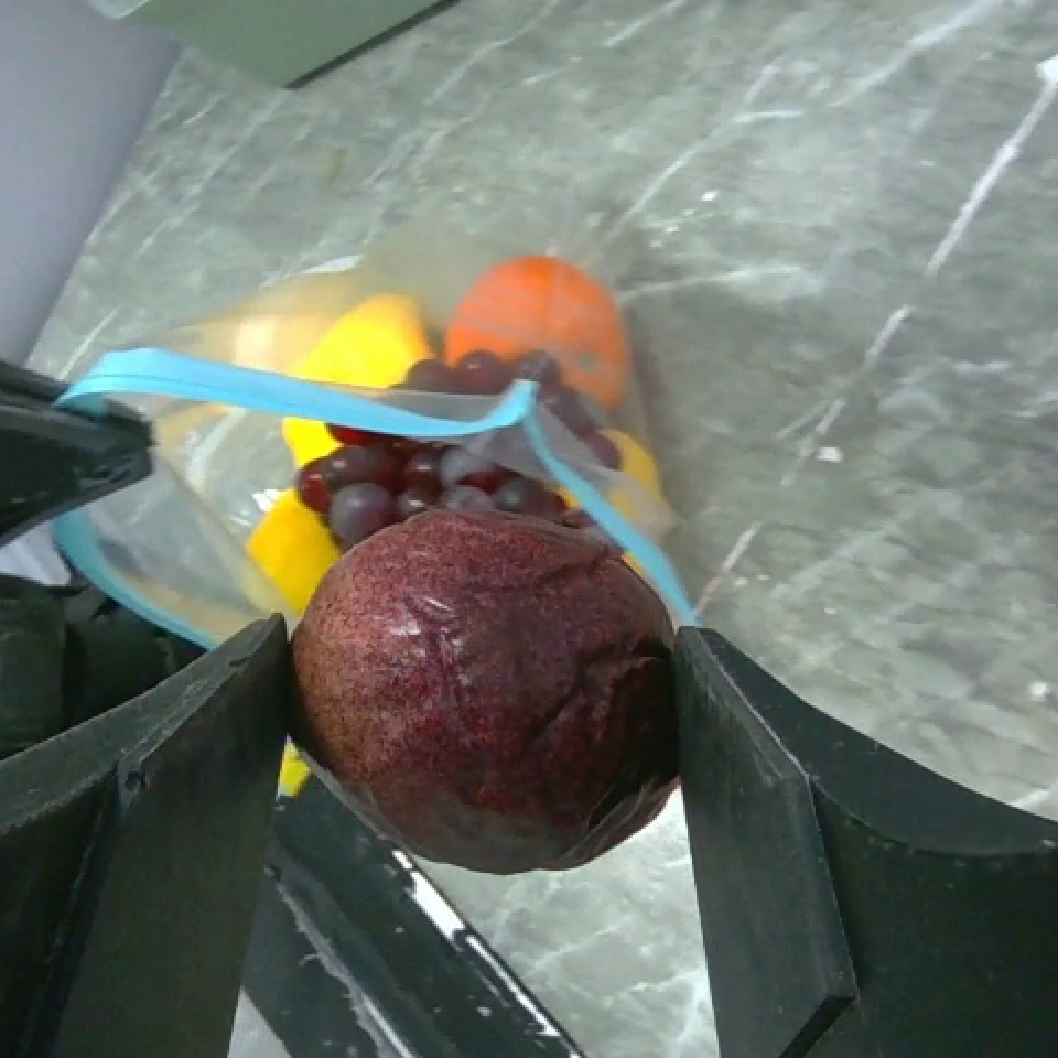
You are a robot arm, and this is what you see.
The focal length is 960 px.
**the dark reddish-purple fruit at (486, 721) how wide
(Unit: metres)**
Maybe 0.053 metres.

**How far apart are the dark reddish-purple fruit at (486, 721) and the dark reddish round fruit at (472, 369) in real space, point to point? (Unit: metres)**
Somewhere around 0.247 metres.

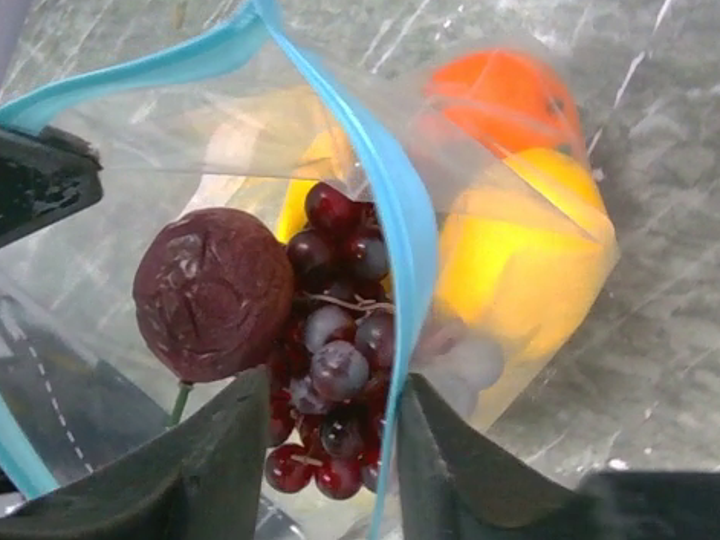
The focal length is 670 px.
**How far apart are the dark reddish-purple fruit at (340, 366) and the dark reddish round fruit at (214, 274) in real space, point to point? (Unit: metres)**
Somewhere around 0.044 metres.

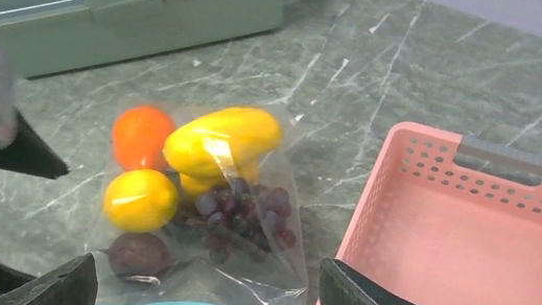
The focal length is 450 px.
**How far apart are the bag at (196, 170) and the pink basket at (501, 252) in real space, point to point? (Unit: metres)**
Somewhere around 0.316 metres.

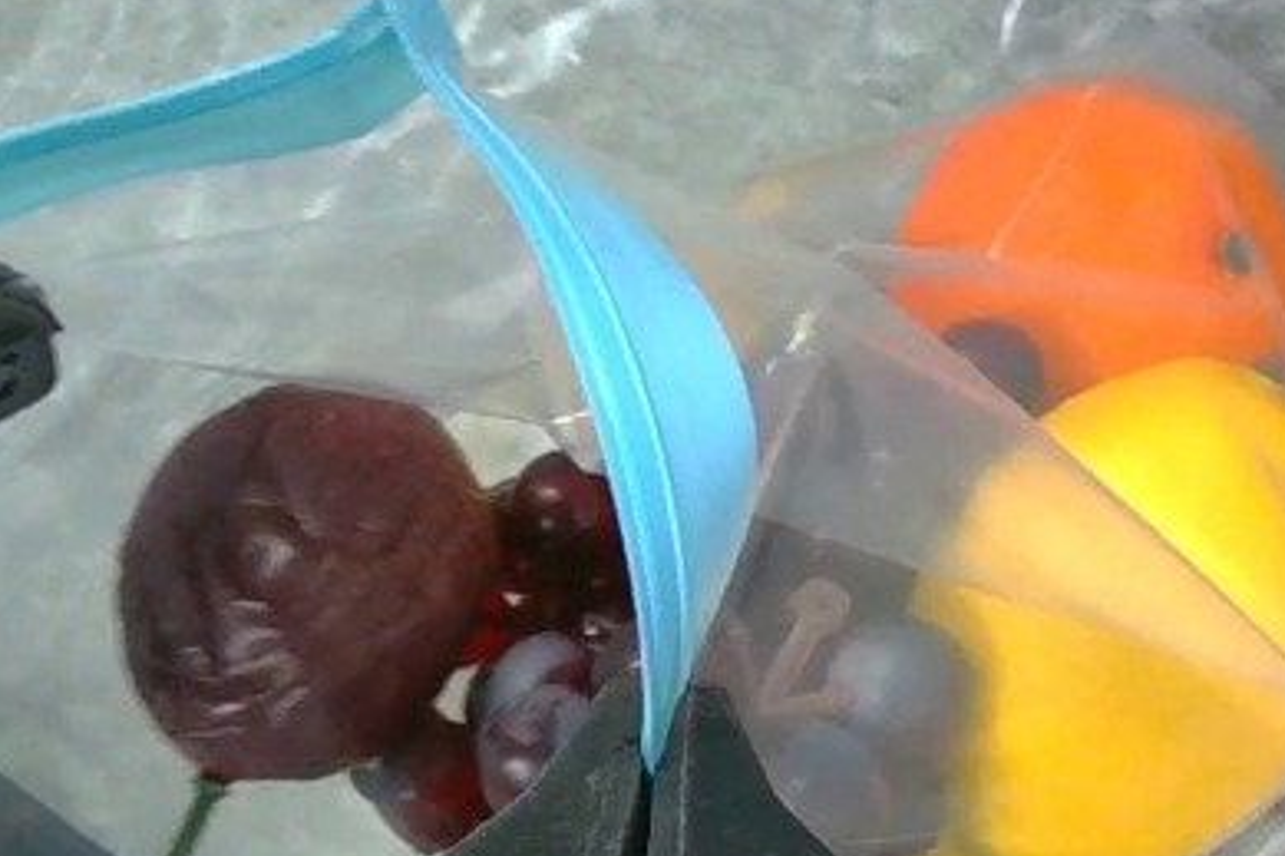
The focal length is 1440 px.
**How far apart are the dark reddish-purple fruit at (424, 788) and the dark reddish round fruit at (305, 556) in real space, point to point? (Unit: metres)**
Somewhere around 0.042 metres.

